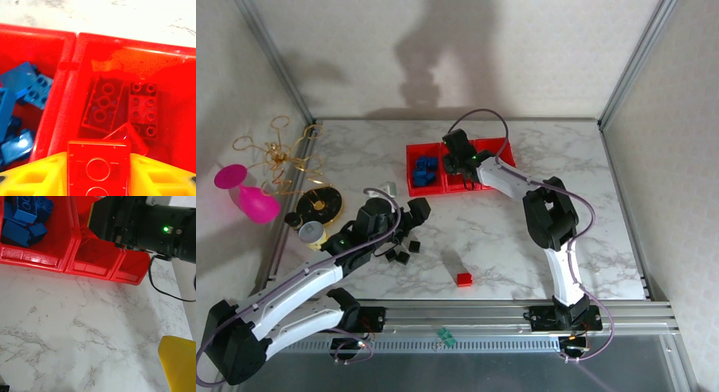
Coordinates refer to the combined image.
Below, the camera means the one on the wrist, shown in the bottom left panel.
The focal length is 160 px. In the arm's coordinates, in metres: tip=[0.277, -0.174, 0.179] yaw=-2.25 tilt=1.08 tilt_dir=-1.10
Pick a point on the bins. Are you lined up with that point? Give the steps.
Bins: at (28, 257)
Where the gripper would land if lowered vertically: (4, 353)
Error right in the image ≈ 0.000 m
Error up in the image ≈ 0.136 m
Image right, in the arm's axes = (cos(yaw), sin(yaw)) = (cos(-2.25), sin(-2.25)) = (-0.628, -0.778)
Image up, in the arm's axes = (-sin(yaw), cos(yaw)) = (0.778, -0.628)
Move = error right * image right + error up * image up = 0.000 * (-0.628, -0.778) + 0.136 * (0.778, -0.628) = (0.106, -0.085) m
New position = tip + move = (0.277, -0.174) + (0.106, -0.085) = (0.383, -0.259) m
Length of the move = sqrt(0.106^2 + (-0.085)^2) = 0.136 m
Lined up (within 0.02 m)? 0.136 >= 0.02, so no
